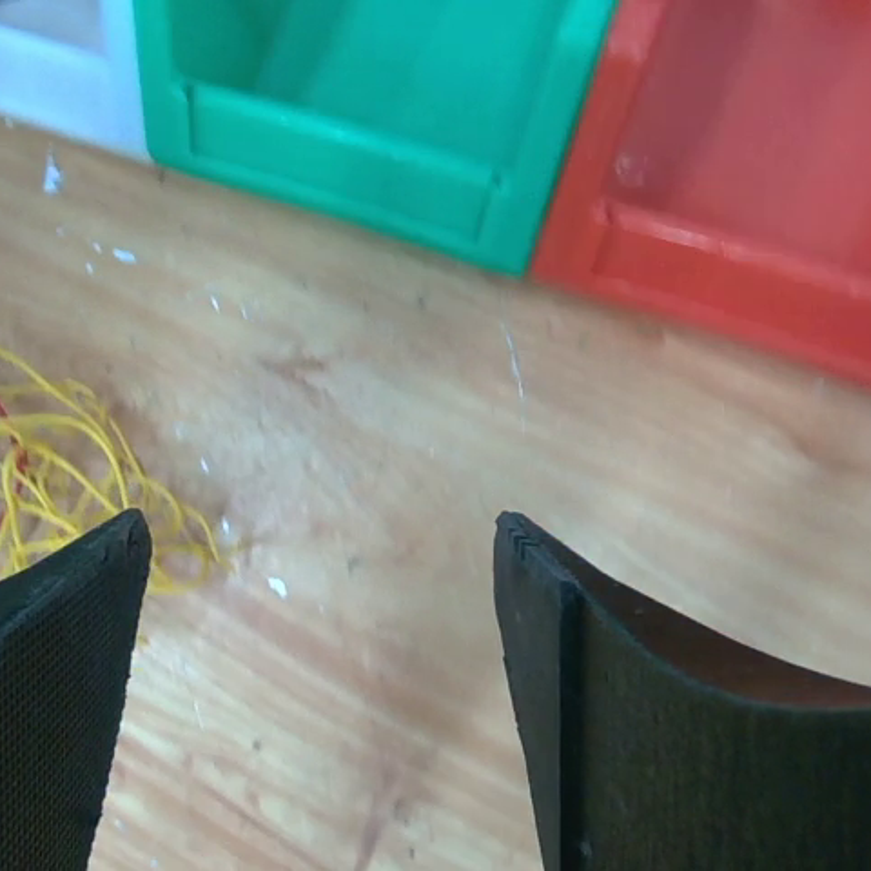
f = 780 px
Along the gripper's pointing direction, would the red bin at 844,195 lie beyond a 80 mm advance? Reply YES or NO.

YES

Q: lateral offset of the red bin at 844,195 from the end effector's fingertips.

right by 154 mm

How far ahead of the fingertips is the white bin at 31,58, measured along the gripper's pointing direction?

around 157 mm

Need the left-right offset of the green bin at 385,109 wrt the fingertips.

right by 16 mm

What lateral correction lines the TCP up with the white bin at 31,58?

left by 93 mm

